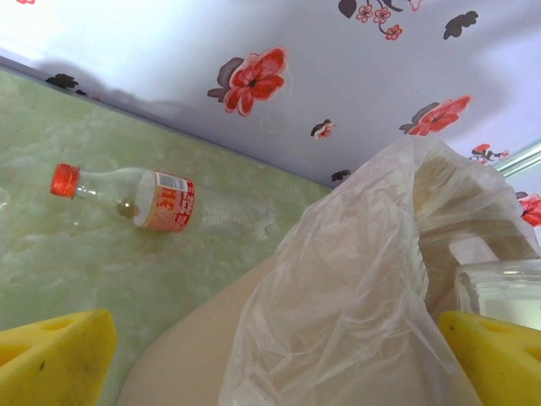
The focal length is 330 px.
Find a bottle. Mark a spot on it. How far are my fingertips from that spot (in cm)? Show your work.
Where the fingertips would meet: at (274, 306), depth ≈ 9.5 cm
Bottle: at (147, 198), depth ≈ 33.4 cm
Forward = object depth - fingertip depth = 33.4 - 9.5 = 23.9 cm
Right of the fingertips ≈ -12.5 cm
Down from the fingertips ≈ -3.4 cm
Total distance = √(forward² + right² + down²) = √(23.9² + (-12.5)² + (-3.4)²) = 27.2 cm
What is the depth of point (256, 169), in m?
0.546
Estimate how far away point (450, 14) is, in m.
0.412
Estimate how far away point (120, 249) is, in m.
0.340
